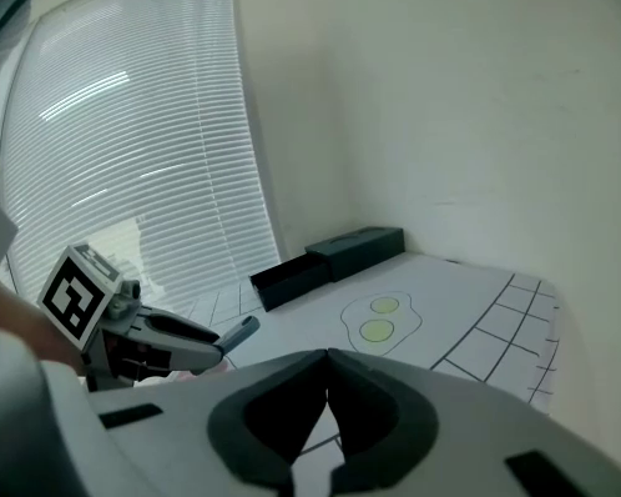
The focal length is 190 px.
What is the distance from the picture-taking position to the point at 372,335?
0.730ft

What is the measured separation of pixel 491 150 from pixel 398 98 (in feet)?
0.82

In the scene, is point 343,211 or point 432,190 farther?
point 343,211

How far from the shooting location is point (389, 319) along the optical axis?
24.2cm

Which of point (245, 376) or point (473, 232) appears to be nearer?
point (245, 376)

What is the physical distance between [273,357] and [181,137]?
0.66 metres

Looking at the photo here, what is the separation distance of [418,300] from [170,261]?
26.10 inches

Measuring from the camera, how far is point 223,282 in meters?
0.59

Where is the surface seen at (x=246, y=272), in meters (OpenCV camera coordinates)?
(-0.213, 0.079, 0.608)

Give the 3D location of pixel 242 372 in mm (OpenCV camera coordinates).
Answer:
(-32, 56, 74)

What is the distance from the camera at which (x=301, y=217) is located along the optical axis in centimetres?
61.2

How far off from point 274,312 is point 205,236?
36.7cm

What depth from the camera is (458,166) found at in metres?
0.29

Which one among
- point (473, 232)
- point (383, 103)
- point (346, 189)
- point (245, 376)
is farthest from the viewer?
point (346, 189)

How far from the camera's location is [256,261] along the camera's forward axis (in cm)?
61.6

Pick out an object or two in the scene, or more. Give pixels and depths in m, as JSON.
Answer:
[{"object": "knife", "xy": [235, 334], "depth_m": 0.199}]

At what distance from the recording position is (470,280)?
0.26 m

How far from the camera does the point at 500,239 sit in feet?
0.80
